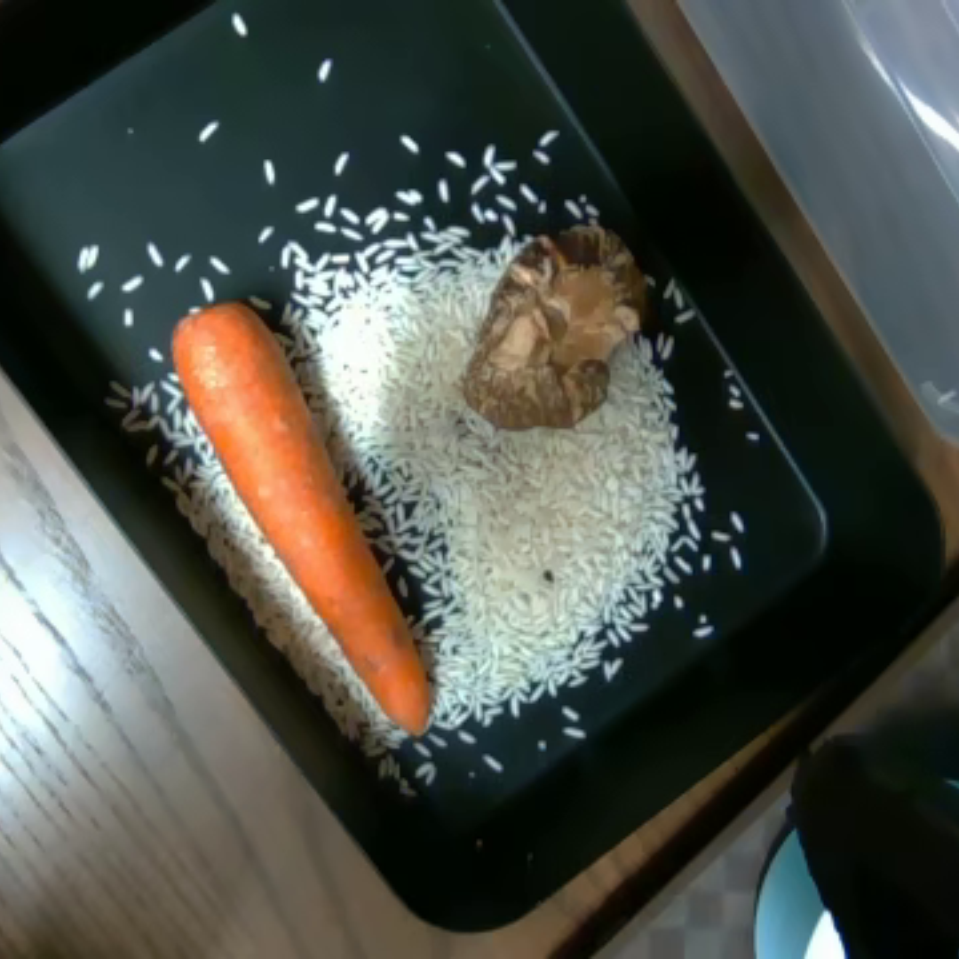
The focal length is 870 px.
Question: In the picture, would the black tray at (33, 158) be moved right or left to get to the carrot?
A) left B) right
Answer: B

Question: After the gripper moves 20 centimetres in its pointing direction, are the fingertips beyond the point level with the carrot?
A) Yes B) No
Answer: A

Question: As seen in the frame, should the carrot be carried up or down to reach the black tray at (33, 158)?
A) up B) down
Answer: A

